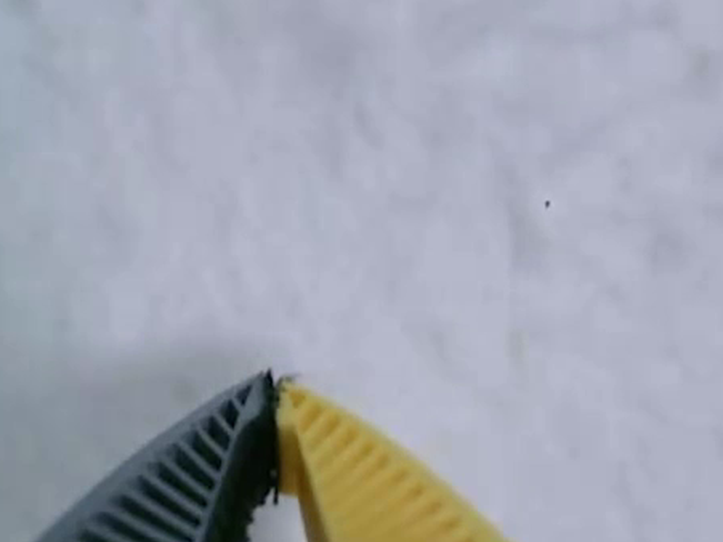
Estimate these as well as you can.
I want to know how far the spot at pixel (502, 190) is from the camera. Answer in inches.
It's about 5.7 in away.
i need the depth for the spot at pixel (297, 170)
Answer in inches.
Maybe 5.8 in.
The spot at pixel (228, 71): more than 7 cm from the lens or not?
yes
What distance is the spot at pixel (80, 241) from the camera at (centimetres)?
Somewhere near 14.7 cm.
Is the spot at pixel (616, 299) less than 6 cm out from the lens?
no
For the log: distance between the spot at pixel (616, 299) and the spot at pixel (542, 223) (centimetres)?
My estimate is 2.0 cm.
